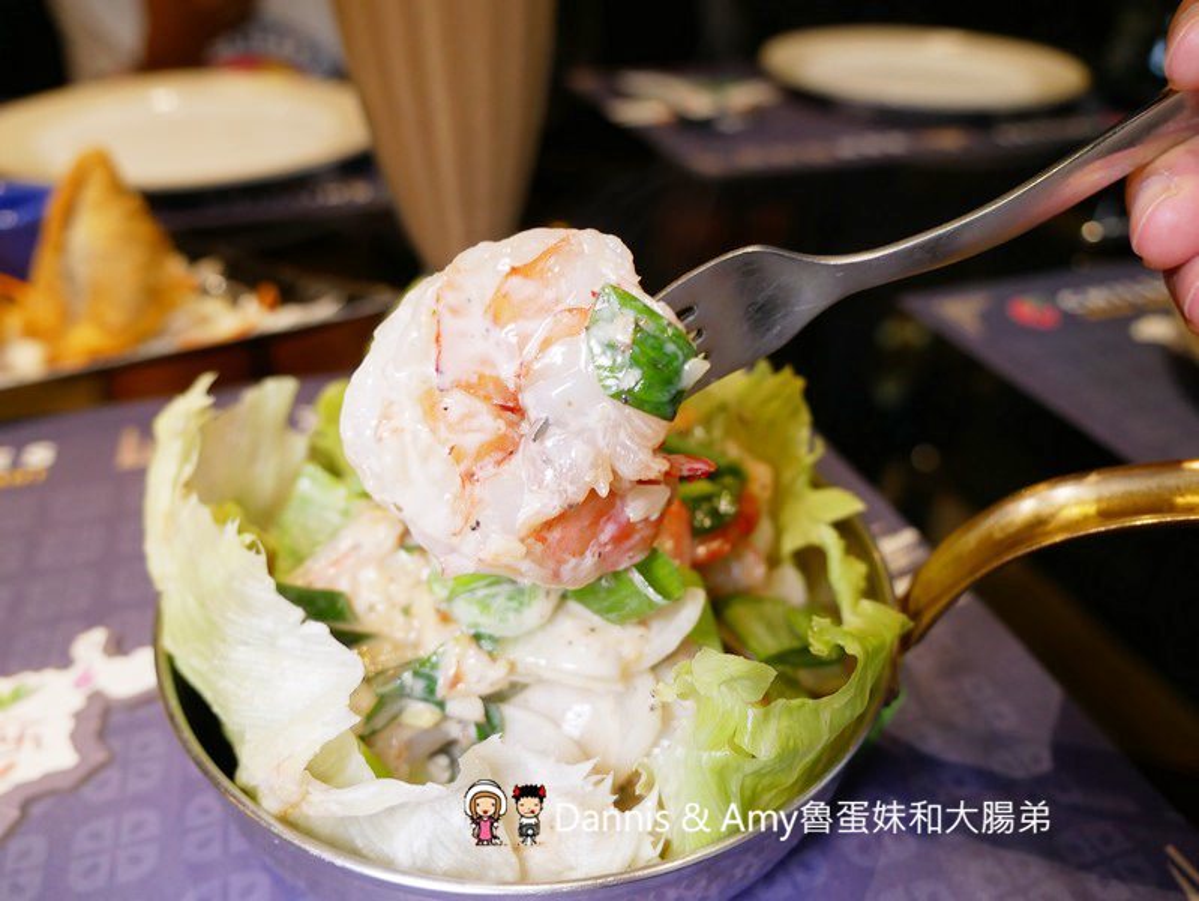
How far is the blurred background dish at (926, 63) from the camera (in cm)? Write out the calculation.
Edge pixels: (763, 69), (1089, 69)
True size ≈ 25.0 cm
Apparent size = 1089 − 763 = 326 px
Focal length ≈ 900 px
Depth = focal length × true size / apparent size = 900 × 25.0 / 326 = 69.0 cm
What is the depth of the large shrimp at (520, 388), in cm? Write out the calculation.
Edge pixels: (543, 227), (543, 586)
True size ≈ 6.7 cm
Apparent size = 586 − 227 = 359 px
Depth = focal length × true size / apparent size = 900 × 6.7 / 359 = 16.8 cm
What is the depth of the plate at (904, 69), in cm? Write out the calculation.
Edge pixels: (759, 60), (1091, 79)
True size ≈ 25.4 cm
Apparent size = √((1091 − 759)² + (79 − 60)²) = 333 px
Depth = focal length × true size / apparent size = 900 × 25.4 / 333 = 68.6 cm
